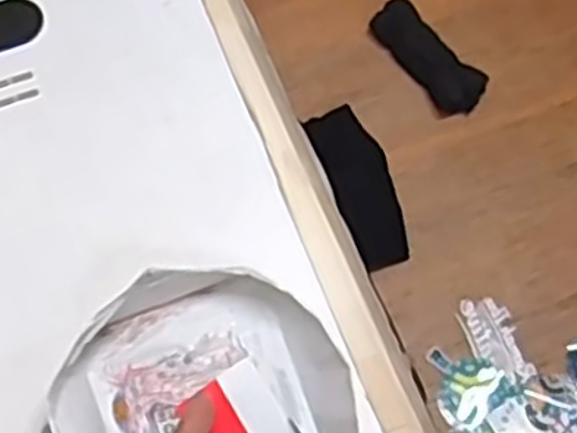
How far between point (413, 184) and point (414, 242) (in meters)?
0.06

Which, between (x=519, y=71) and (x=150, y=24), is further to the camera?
(x=519, y=71)

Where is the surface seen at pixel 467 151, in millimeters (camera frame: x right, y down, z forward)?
(167, -60, 841)

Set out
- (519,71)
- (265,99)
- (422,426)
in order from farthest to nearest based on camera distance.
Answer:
(519,71) → (265,99) → (422,426)

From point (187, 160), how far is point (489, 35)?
0.38 meters

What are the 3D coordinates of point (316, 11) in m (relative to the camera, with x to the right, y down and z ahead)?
(0.029, -0.204, 0.903)

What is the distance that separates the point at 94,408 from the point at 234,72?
25.8 centimetres

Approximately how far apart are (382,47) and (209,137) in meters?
0.29

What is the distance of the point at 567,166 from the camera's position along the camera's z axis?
2.742 feet

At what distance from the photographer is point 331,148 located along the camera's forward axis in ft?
2.77

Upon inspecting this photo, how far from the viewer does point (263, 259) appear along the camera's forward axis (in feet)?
2.05

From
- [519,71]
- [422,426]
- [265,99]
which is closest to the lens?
[422,426]

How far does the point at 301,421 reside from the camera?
23.29 inches

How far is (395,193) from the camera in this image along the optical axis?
0.82 meters

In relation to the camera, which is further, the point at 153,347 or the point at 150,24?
the point at 150,24

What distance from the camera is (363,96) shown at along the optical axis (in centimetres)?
86.7

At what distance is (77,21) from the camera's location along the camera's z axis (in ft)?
2.29

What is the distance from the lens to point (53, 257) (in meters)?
0.62

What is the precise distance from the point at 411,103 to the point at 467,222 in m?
0.13

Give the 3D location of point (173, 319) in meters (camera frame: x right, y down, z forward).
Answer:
(-0.073, 0.066, 0.611)

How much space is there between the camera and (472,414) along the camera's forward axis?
75.5cm

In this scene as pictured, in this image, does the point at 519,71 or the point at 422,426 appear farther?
the point at 519,71

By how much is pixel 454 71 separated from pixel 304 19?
15.8 cm
